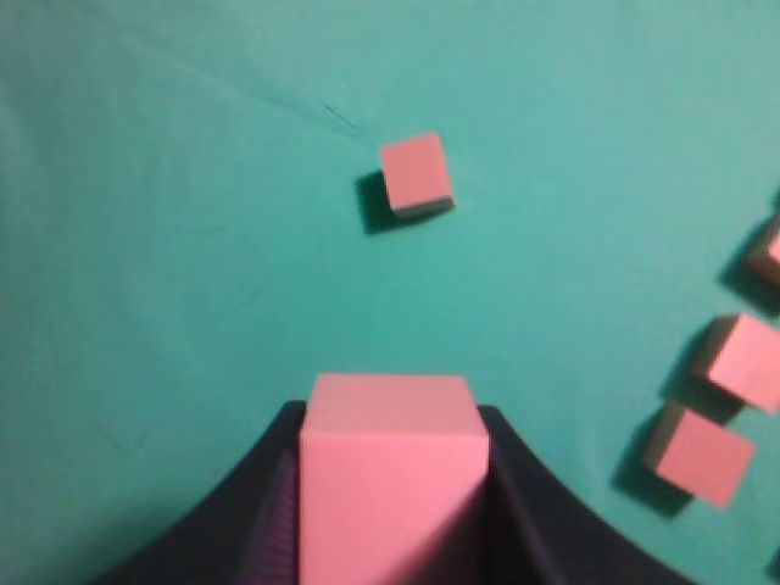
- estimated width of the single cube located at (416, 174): 3.0 centimetres
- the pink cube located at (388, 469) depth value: 9.7 centimetres
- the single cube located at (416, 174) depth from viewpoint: 28.7 centimetres
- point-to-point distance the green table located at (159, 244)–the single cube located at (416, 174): 15.3 centimetres
